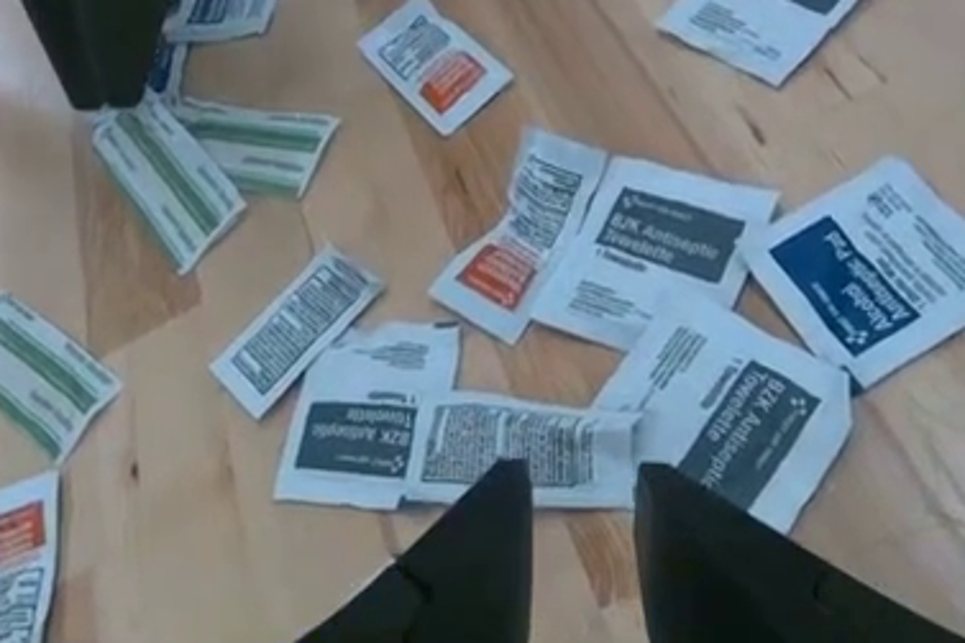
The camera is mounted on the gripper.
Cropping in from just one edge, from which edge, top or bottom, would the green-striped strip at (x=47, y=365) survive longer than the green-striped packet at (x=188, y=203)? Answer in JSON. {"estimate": "top"}
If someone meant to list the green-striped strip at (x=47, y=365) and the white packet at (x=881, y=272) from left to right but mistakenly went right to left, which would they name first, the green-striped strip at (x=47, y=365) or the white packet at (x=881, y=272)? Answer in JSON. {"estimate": "the white packet"}
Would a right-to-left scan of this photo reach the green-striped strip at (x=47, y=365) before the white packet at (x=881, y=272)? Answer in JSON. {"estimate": "no"}
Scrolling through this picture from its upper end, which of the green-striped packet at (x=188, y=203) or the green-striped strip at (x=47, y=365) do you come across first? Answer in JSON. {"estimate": "the green-striped packet"}
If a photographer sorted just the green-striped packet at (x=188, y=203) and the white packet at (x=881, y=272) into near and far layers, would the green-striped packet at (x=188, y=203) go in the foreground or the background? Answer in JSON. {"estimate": "the background"}
